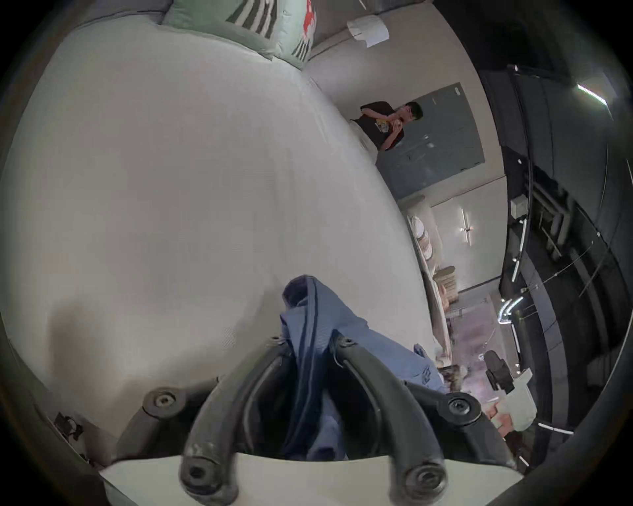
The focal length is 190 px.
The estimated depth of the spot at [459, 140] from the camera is 6.8 ft.
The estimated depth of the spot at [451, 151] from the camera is 7.4 ft.
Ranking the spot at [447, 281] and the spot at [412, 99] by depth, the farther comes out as the spot at [447, 281].
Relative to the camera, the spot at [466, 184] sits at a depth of 8.4 ft.
